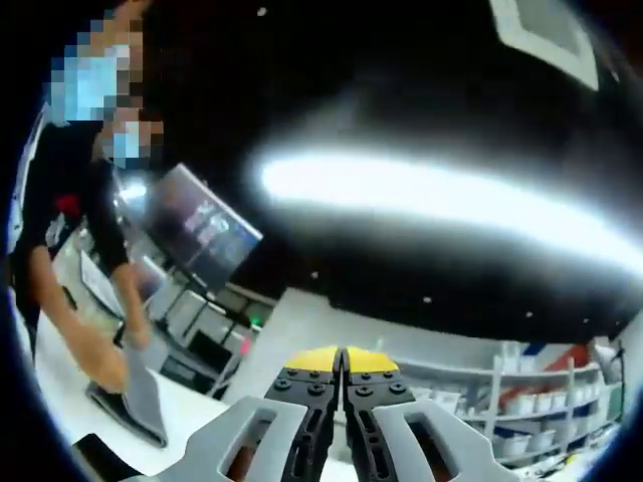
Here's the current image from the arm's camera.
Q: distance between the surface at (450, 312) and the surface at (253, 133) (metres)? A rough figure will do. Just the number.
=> 3.4
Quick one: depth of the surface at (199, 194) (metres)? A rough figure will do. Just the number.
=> 0.8
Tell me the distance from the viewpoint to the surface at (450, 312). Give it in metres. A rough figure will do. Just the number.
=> 2.7
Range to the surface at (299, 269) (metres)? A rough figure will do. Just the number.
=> 3.3
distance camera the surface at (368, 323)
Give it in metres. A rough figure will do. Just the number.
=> 3.1
